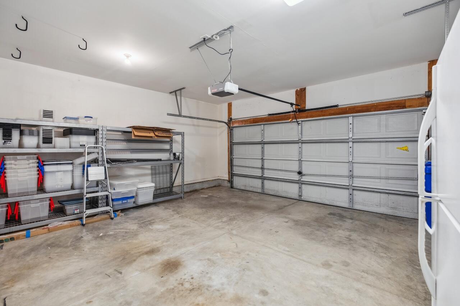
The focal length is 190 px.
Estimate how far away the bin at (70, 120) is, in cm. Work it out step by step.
Edge pixels: (62, 118), (78, 119)
Physical size ≈ 31.7 cm
Size in pixels = sqrt((78 - 62)^2 + (119 - 118)^2) = 16 px
Depth = focal length * physical size / size in pixels = 190 * 31.7 / 16 = 376.4 cm
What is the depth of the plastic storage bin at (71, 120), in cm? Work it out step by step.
Edge pixels: (62, 119), (78, 120)
Physical size ≈ 31.0 cm
Size in pixels = sqrt((78 - 62)^2 + (120 - 119)^2) = 16 px
Depth = focal length * physical size / size in pixels = 190 * 31.0 / 16 = 368.1 cm
